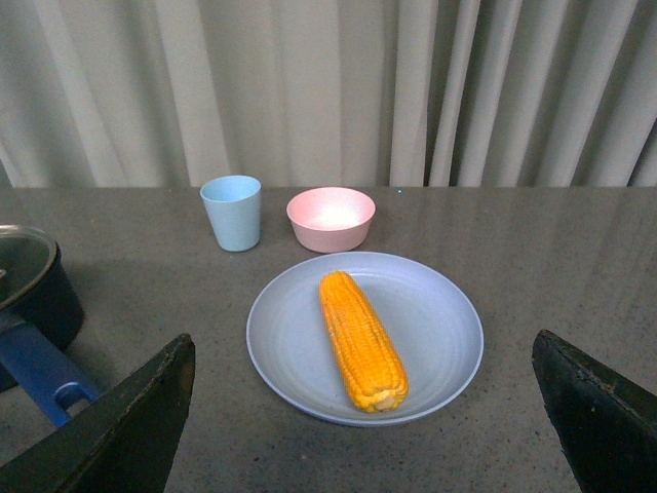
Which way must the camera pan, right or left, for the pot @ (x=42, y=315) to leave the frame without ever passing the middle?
right
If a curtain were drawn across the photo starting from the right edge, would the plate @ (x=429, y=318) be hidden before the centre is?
yes
